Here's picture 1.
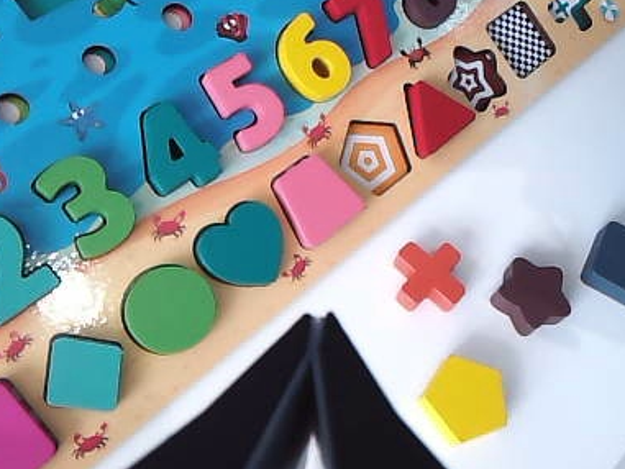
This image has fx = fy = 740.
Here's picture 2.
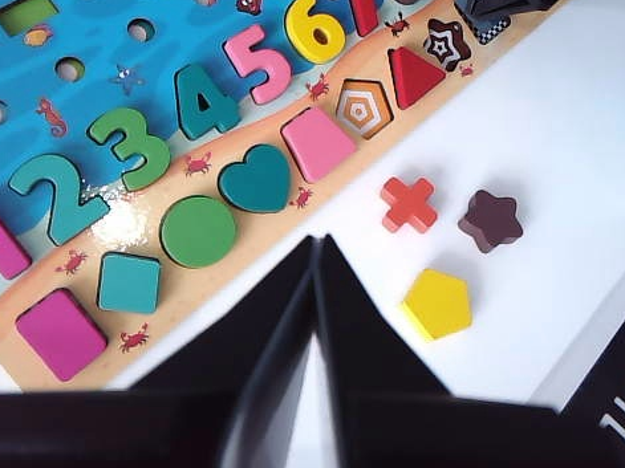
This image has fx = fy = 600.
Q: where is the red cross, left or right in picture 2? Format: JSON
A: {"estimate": "right"}
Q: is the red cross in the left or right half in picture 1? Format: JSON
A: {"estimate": "right"}
